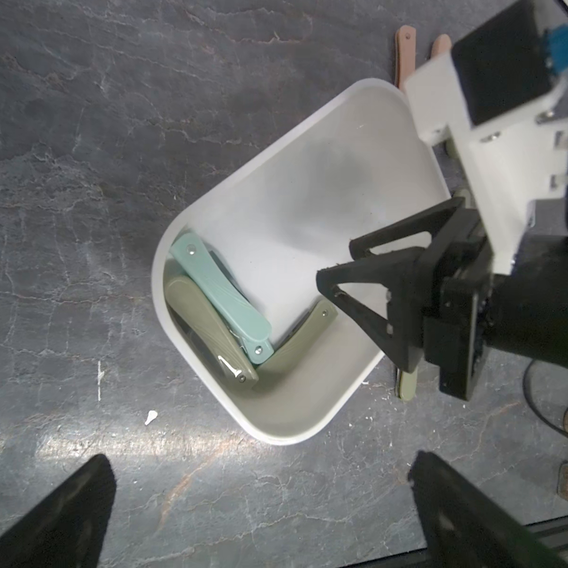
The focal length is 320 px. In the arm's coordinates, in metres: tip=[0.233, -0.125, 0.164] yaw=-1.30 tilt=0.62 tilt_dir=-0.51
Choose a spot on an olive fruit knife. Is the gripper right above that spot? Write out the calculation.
Olive fruit knife: pixel (208, 334)
Where the gripper would land: (164, 351)
Gap right in the image ≈ 0.026 m
Gap up in the image ≈ 0.014 m
Image right, in the arm's axes = (cos(yaw), sin(yaw)) = (cos(-1.30), sin(-1.30)) = (0.267, -0.964)
Image up, in the arm's axes = (-sin(yaw), cos(yaw)) = (0.964, 0.267)
Move = gap right · image right + gap up · image up = 0.026 · (0.267, -0.964) + 0.014 · (0.964, 0.267) = (0.020, -0.021) m
Goal = tip + move = (0.233, -0.125) + (0.020, -0.021) = (0.253, -0.146) m
Distance to move = √(0.020² + (-0.021)²) = 0.029 m
Lined up (within 0.02 m)? 0.029 ≥ 0.02, so no
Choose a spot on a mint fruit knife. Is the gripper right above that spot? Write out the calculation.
Mint fruit knife: pixel (221, 295)
Where the gripper would land: (164, 351)
Gap right in the image ≈ 0.037 m
Gap up in the image ≈ 0.040 m
Image right, in the arm's axes = (cos(yaw), sin(yaw)) = (cos(-1.30), sin(-1.30)) = (0.267, -0.964)
Image up, in the arm's axes = (-sin(yaw), cos(yaw)) = (0.964, 0.267)
Move = gap right · image right + gap up · image up = 0.037 · (0.267, -0.964) + 0.040 · (0.964, 0.267) = (0.048, -0.025) m
Goal = tip + move = (0.233, -0.125) + (0.048, -0.025) = (0.281, -0.150) m
Distance to move = √(0.048² + (-0.025)²) = 0.054 m
Lined up (within 0.02 m)? 0.054 ≥ 0.02, so no
